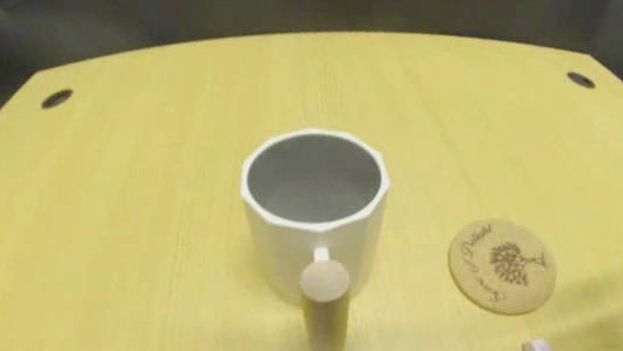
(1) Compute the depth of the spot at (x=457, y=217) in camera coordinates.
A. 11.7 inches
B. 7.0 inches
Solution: A.
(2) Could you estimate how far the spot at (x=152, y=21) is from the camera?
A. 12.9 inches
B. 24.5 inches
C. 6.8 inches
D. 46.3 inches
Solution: B.
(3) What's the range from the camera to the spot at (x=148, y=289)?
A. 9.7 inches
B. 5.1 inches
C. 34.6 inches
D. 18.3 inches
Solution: A.
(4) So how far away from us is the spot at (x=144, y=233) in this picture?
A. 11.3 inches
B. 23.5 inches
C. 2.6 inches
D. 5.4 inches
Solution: A.
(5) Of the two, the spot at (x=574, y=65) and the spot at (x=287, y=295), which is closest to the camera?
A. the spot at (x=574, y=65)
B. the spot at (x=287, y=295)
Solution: B.
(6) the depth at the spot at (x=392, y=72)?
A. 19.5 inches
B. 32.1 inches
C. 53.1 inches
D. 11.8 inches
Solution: A.
